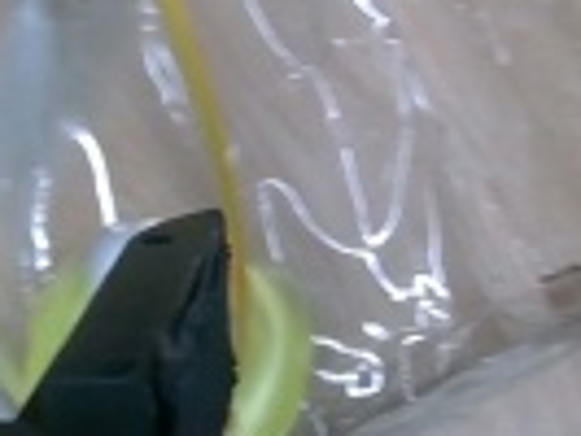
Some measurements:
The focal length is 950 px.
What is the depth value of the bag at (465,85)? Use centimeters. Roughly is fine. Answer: 39
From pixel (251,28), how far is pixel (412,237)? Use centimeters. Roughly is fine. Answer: 10
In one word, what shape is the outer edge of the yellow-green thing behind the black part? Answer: Curved
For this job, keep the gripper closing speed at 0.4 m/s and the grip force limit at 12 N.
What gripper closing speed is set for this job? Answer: The gripper closing speed is set to 0.4 m/s.
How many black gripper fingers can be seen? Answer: One
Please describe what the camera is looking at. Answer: A shiny sheet of clear plastic, possibly a bag, lies over a light brown surface and catches bright reflections. A black gripper part reaches in from the lower left, next to something yellow-green and a thin yellow strip. The picture is blurry, so fine details are hard to make out.
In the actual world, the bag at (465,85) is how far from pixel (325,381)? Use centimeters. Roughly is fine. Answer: 14
